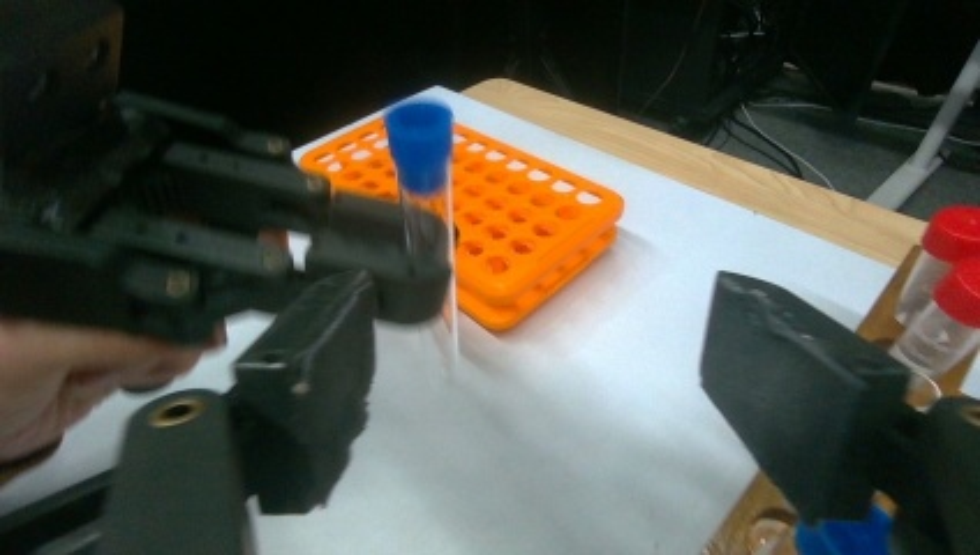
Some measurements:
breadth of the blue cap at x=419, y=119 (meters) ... 0.014
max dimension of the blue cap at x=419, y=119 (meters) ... 0.022
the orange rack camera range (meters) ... 0.329
